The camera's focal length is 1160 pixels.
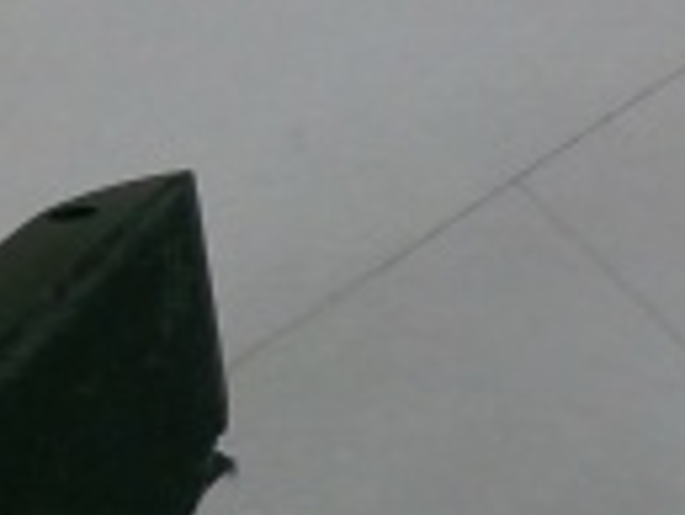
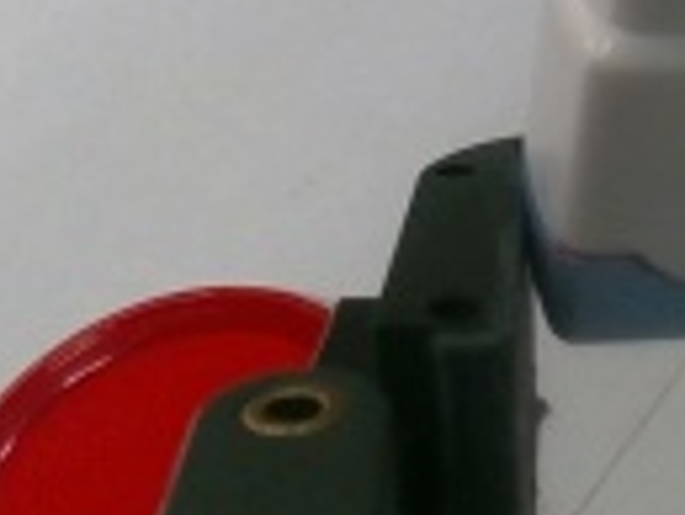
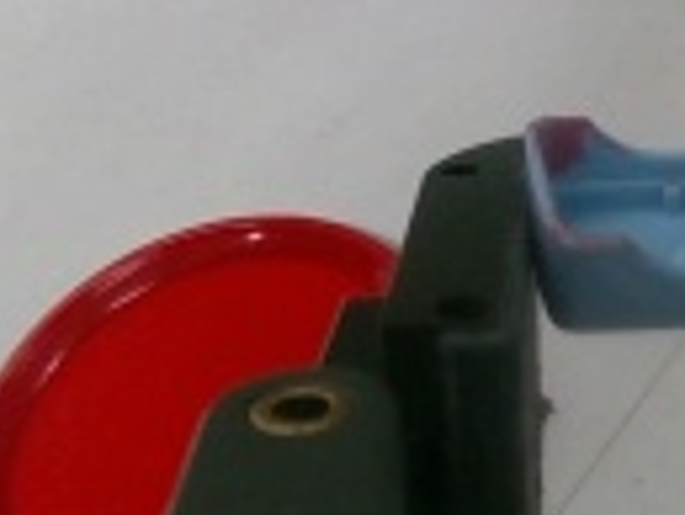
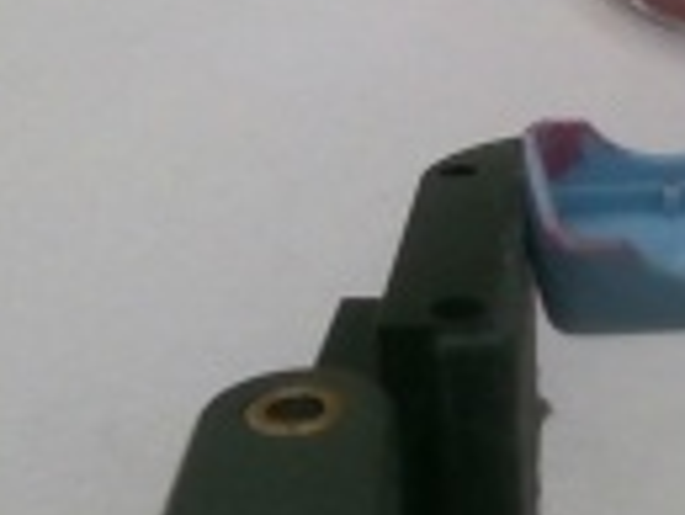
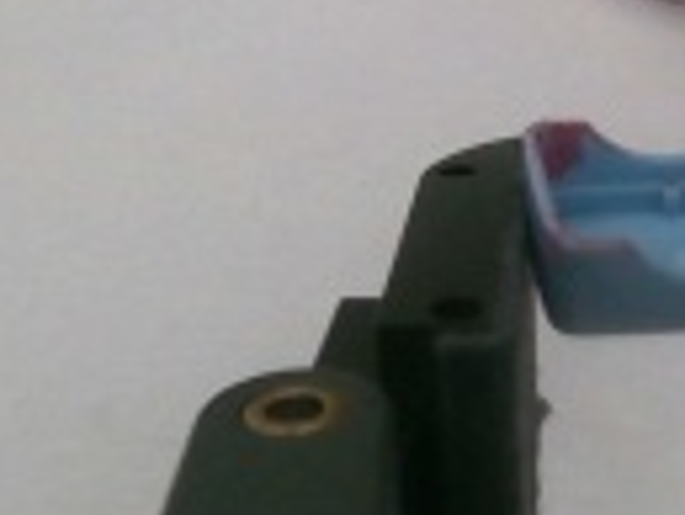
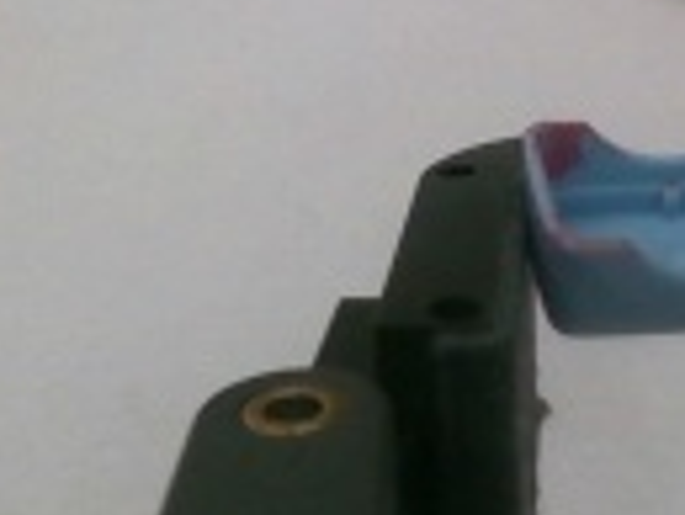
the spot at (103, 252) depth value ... 21.3 centimeters
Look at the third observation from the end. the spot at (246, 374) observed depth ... 19.8 centimeters
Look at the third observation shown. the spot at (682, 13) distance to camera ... 22.3 centimeters
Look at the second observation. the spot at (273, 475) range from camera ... 7.2 centimeters
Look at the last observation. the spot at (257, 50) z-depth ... 24.3 centimeters
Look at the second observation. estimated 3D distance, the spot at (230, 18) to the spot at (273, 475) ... 21.5 centimeters
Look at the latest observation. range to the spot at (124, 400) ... 19.0 centimeters
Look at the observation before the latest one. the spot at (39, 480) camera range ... 18.4 centimeters
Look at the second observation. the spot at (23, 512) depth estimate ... 18.6 centimeters
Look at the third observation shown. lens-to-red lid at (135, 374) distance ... 18.9 centimeters
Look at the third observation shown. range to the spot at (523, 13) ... 23.7 centimeters
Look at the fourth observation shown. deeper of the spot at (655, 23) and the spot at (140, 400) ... the spot at (655, 23)
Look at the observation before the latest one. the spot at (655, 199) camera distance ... 10.9 centimeters
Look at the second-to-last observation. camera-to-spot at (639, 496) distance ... 16.4 centimeters
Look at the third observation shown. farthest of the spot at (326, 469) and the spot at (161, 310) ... the spot at (161, 310)
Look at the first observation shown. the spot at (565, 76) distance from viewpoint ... 17.5 centimeters
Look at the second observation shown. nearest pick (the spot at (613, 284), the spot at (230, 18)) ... the spot at (613, 284)
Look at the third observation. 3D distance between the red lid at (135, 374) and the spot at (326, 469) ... 12.1 centimeters
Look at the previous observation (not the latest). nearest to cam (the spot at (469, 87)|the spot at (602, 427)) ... the spot at (602, 427)
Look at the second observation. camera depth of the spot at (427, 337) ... 8.0 centimeters
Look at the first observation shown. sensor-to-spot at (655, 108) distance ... 16.7 centimeters
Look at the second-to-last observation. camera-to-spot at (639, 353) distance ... 18.1 centimeters
